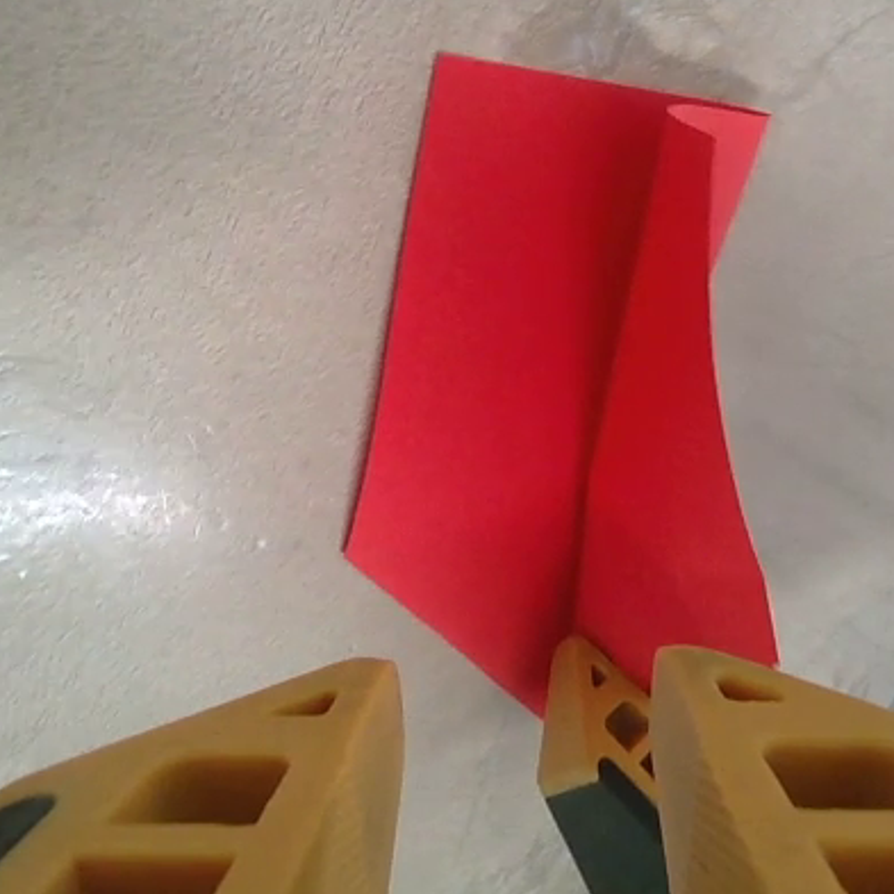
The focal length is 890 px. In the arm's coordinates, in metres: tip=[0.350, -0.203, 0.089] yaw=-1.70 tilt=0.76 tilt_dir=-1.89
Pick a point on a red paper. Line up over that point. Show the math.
Red paper: at (549, 497)
Where the gripper would land: (191, 384)
Gap right in the image ~ 0.074 m
Gap up in the image ~ -0.063 m
Image right, in the arm's axes = (cos(yaw), sin(yaw)) = (cos(-1.70), sin(-1.70)) = (-0.129, -0.992)
Image up, in the arm's axes = (-sin(yaw), cos(yaw)) = (0.992, -0.129)
Move = gap right * image right + gap up * image up = 0.074 * (-0.129, -0.992) + (-0.063) * (0.992, -0.129) = (-0.072, -0.065) m
Target = tip + move = (0.350, -0.203) + (-0.072, -0.065) = (0.278, -0.268) m
Distance to move = sqrt((-0.072)**2 + (-0.065)**2) = 0.097 m
Lined up before moving (within 0.02 m)? 0.097 >= 0.02, so no
